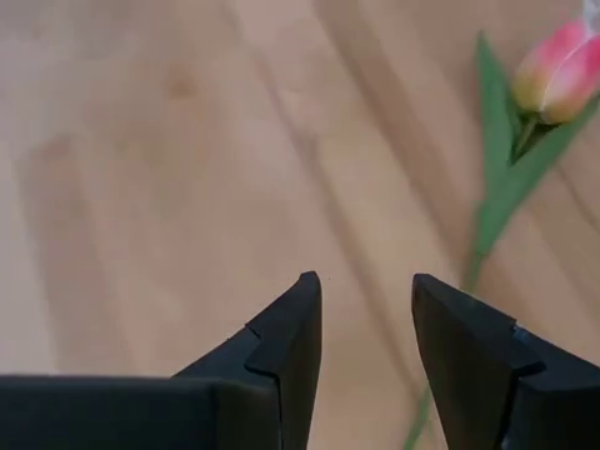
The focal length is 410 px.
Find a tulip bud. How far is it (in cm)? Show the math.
Pixel: (560, 69)
Edge pixels: (533, 51), (596, 90)
Apparent size = √((596 − 533)² + (90 − 51)²) = 74 px
Actual size ≈ 3.4 cm
Depth = focal length × actual size ÷ apparent size = 410 × 3.4 ÷ 74 = 18.8 cm
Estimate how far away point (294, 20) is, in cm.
26.4
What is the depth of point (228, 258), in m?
0.237
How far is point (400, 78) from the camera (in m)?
0.238
